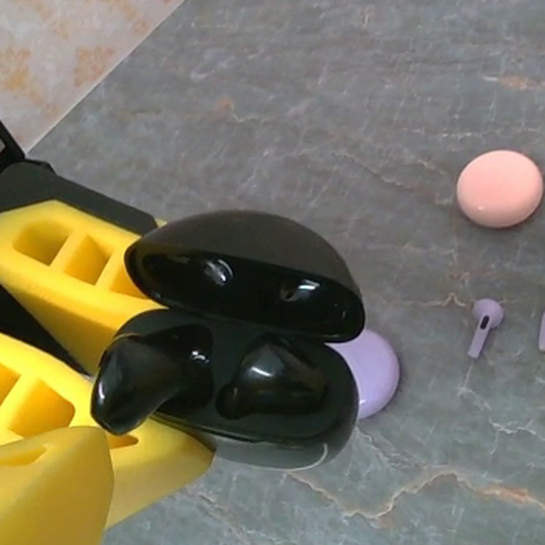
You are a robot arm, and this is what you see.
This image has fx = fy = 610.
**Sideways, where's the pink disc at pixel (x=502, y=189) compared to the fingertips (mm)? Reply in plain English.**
98 mm right or so.

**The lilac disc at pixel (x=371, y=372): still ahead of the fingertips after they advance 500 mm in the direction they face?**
No

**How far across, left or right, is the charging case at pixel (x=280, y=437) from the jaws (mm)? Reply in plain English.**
Just about 9 mm left.

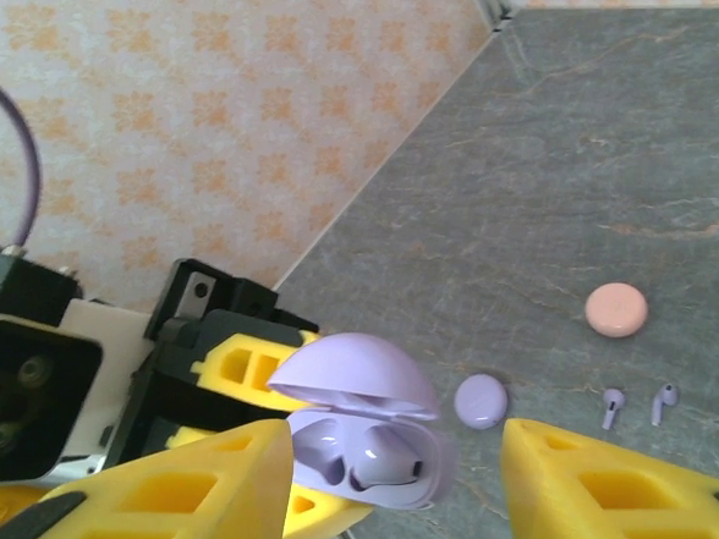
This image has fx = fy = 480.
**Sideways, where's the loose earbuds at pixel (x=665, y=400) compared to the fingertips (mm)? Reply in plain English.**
206 mm right or so.

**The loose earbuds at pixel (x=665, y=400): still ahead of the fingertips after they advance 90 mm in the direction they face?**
Yes

